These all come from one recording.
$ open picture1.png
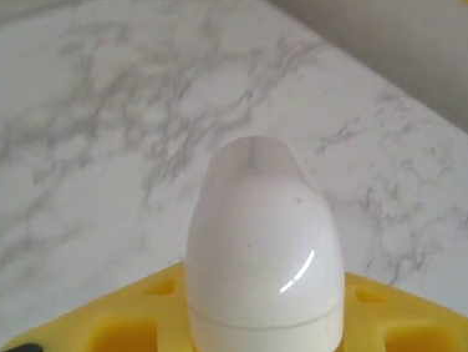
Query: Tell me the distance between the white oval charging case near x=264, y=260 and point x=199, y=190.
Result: 0.388 meters.
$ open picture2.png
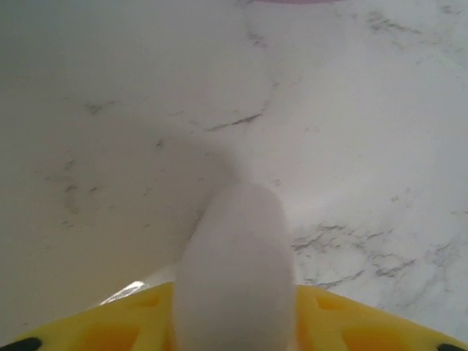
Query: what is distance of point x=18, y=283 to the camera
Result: 0.085 meters.
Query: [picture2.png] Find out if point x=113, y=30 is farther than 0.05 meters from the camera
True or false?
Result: True.
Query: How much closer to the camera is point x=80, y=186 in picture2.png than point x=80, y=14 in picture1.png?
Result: 0.496 meters.
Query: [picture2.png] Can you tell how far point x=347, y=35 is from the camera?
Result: 0.125 meters.
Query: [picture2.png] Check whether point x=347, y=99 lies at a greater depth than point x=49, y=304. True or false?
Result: True.
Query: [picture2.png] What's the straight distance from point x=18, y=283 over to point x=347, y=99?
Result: 0.113 meters.
